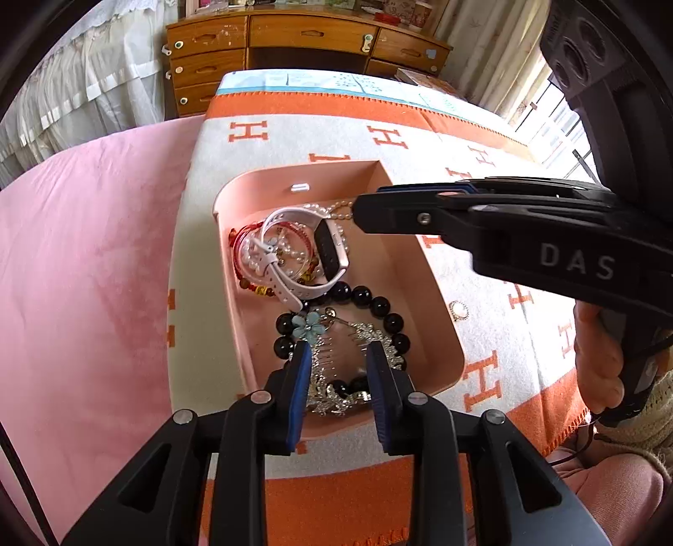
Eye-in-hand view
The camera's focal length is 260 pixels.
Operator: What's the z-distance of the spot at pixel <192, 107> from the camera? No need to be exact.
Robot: The depth is 33 in.
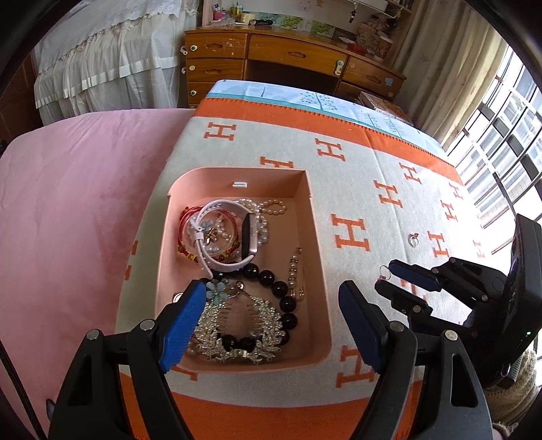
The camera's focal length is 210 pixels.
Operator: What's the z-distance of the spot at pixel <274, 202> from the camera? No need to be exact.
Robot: The depth is 9 in.
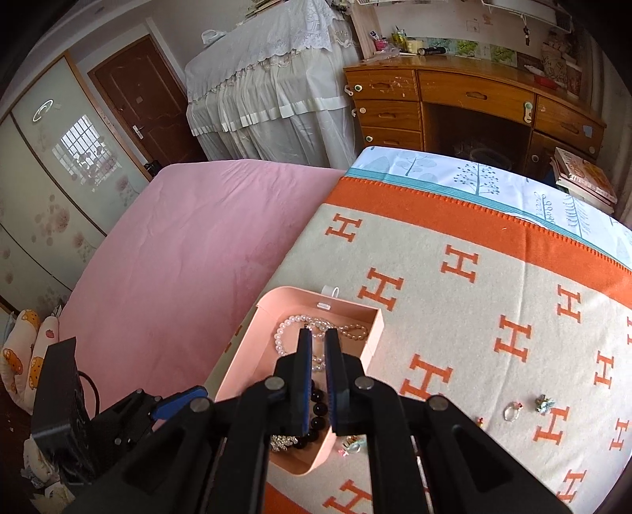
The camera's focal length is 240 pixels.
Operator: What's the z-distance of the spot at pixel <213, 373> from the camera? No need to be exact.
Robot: The depth is 11 in.
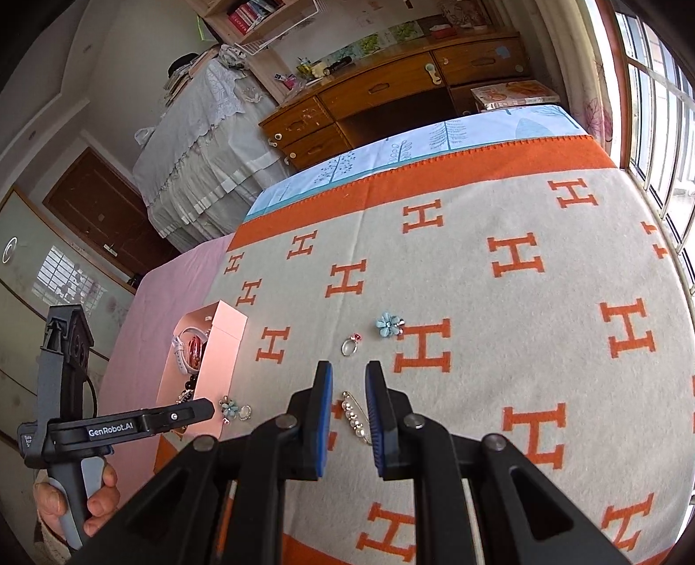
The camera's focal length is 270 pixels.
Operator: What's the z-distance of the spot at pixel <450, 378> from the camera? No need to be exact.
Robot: The depth is 7 in.
